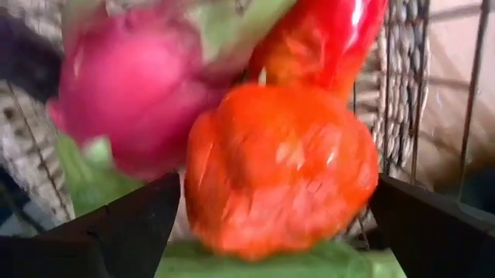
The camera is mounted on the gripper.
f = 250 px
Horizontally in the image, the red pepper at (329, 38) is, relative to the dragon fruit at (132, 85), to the right.
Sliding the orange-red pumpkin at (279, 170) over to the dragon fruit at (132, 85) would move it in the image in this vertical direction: up.
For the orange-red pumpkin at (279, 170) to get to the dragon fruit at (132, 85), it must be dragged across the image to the left.
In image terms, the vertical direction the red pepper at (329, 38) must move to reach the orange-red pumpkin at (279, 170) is down.
